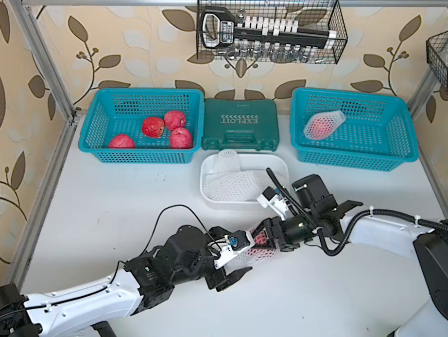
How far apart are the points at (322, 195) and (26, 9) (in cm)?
89.7
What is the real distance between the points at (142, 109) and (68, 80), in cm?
25.6
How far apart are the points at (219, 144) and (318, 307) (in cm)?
51.4
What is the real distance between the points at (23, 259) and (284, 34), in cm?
88.5
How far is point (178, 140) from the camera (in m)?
1.076
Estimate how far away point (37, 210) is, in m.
1.052
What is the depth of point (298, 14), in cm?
96.8
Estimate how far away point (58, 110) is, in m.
1.223
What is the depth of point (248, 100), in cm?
122.0
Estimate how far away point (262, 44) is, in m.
0.890
